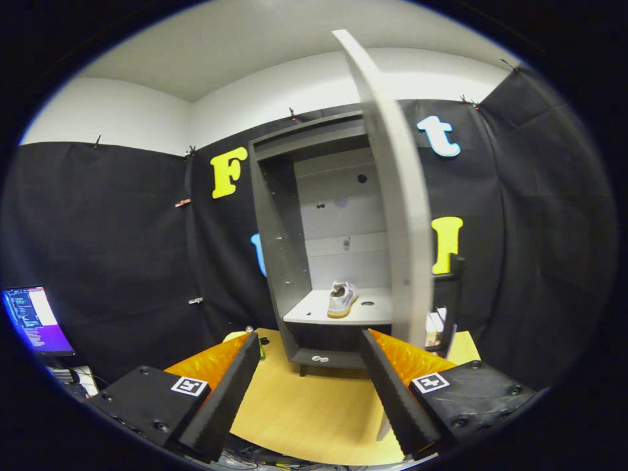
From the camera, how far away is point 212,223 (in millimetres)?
1175

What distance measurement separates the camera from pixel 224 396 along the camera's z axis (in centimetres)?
6.3

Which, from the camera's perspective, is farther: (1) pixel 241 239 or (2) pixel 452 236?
(1) pixel 241 239

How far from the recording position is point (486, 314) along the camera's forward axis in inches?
32.64

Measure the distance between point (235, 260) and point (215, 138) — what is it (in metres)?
0.960

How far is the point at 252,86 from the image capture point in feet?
3.749

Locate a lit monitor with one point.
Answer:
(33, 318)

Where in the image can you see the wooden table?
[306,412]

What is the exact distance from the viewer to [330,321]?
547 mm

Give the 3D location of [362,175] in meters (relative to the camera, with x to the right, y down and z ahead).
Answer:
(0.183, -0.259, 0.765)

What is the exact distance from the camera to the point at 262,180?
0.632 m

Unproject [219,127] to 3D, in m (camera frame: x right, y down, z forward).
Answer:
(-0.655, -0.873, 1.222)

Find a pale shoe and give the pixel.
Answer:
(341, 299)

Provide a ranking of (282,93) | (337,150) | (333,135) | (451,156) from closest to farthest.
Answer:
(333,135), (337,150), (451,156), (282,93)

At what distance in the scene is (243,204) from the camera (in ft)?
3.705

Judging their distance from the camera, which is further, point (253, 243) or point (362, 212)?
point (253, 243)

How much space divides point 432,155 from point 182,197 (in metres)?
1.489

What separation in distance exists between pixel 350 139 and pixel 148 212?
3.760 ft

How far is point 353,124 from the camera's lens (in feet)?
1.663

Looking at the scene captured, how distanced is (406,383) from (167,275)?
1.317 m
